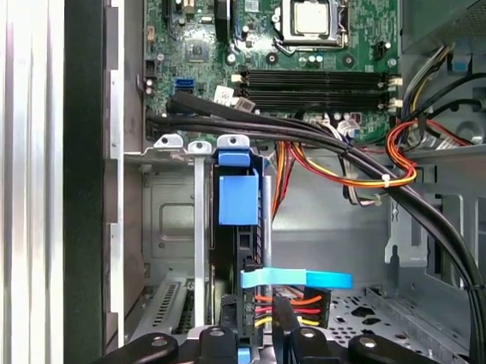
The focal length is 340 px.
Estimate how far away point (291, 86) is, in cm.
31.5
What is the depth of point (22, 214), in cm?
32.6
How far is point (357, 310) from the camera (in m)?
0.296
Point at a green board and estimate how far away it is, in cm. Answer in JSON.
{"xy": [371, 3], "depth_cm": 32.9}
